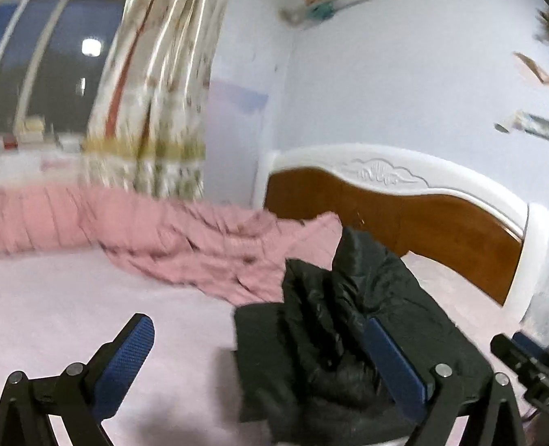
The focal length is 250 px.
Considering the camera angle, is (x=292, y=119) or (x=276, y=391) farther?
(x=292, y=119)

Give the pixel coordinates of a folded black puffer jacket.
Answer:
[344, 339]

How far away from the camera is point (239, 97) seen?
1270 mm

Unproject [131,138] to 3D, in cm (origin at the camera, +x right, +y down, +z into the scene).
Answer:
(-55.9, -34.9, 83.8)

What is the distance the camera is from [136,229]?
68.7cm

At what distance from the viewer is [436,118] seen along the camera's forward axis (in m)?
0.785

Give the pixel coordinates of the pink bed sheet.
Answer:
(35, 322)

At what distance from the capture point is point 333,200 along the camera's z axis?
1.086m

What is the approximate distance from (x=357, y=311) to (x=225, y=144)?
1.256 metres

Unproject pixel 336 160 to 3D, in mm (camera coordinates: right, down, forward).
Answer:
(285, -284, 1095)

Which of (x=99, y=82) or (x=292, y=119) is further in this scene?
(x=292, y=119)

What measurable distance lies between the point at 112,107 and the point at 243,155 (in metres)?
0.776

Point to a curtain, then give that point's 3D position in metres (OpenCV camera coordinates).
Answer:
(152, 105), at (-0.482, -0.491, 0.854)

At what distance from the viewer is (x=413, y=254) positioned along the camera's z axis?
29.00 inches

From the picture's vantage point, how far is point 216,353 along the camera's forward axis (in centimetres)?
41.9

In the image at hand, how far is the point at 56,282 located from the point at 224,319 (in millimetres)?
470

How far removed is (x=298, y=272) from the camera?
268 mm

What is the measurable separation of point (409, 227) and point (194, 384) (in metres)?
0.843

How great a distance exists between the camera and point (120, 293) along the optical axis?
0.520m

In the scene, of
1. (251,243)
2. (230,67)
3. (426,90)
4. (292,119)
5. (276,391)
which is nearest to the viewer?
(276,391)

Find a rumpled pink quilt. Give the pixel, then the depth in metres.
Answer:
(96,225), 0.686 metres
